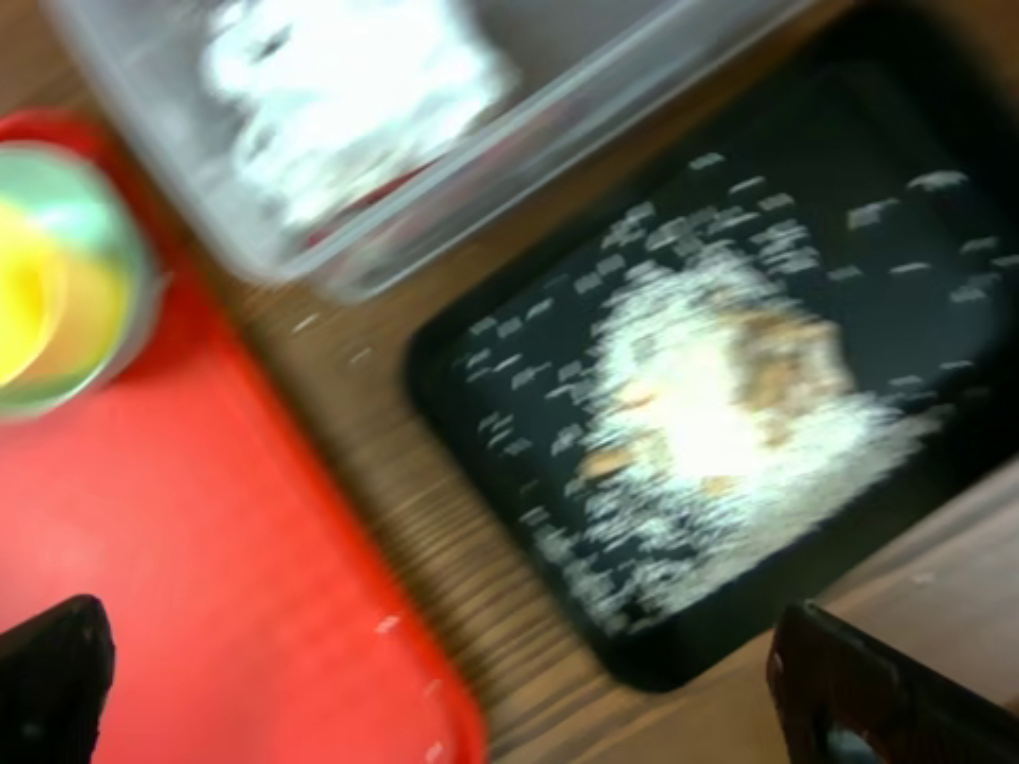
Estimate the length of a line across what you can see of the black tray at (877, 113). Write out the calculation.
True size ≈ 19.2 cm
Opposite edges: (650, 168), (910, 525)
Apparent size = sqrt((910 - 650)^2 + (525 - 168)^2) = 442 px
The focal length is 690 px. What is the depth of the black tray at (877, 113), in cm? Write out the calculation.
Distance from the camera = focal length * true size / apparent size = 690 * 19.2 / 442 = 30.0 cm
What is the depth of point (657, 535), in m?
0.32
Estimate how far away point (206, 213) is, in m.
0.24
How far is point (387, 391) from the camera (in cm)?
33.6
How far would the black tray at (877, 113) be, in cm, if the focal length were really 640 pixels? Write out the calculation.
Distance from the camera = focal length * true size / apparent size = 640 * 19.2 / 442 = 27.8 cm
